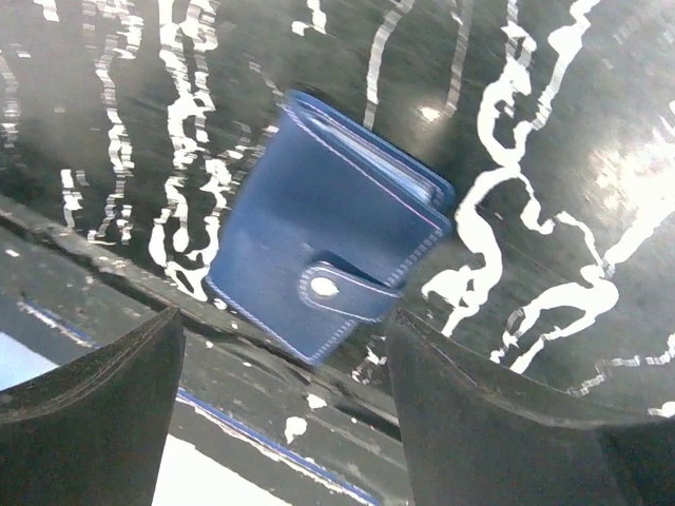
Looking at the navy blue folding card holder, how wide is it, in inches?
about 3.2 inches

